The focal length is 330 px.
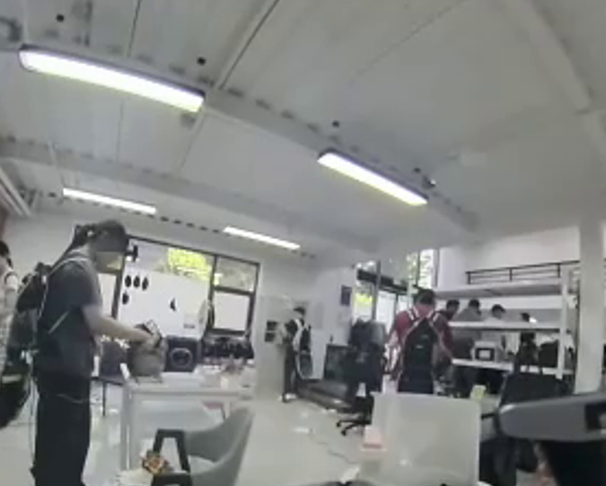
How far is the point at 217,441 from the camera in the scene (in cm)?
121.2

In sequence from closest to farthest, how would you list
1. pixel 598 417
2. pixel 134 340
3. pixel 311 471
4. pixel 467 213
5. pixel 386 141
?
pixel 598 417
pixel 134 340
pixel 311 471
pixel 386 141
pixel 467 213

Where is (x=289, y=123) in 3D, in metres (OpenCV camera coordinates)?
(-0.117, -1.020, 2.848)

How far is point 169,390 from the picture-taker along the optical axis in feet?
4.621

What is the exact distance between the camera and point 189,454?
120.6 centimetres

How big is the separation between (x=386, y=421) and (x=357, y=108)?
2.299 metres

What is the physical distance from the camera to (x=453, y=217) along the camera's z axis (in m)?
3.860

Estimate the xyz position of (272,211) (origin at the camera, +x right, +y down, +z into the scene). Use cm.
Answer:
(-42.6, -44.7, 469.4)

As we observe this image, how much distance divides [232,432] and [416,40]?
2343mm

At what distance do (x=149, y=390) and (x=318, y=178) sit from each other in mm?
2937

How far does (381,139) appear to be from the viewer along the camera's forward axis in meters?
2.935

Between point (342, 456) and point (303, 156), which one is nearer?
point (342, 456)

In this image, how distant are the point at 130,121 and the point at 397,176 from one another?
2.680 m

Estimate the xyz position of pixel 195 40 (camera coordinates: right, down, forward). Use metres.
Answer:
(-0.715, -1.371, 2.109)

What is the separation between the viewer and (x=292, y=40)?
2061mm

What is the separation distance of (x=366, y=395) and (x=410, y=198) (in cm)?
217.7

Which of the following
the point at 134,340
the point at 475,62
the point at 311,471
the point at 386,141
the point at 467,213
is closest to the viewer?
the point at 134,340

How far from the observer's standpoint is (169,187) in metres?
4.066

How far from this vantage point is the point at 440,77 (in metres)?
2.118

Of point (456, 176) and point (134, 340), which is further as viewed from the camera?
point (456, 176)

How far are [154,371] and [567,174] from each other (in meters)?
3.772

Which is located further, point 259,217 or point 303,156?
point 259,217

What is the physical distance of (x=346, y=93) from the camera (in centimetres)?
246.5
